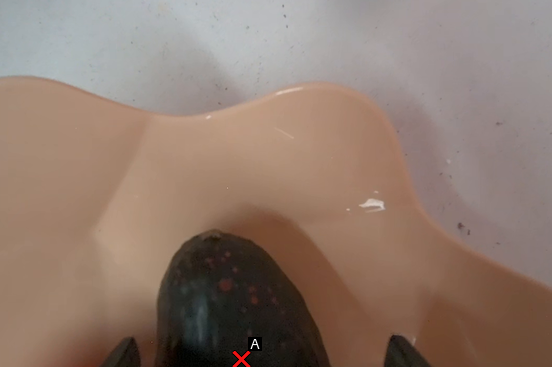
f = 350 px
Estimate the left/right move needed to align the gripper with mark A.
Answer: Left: 0.5 cm
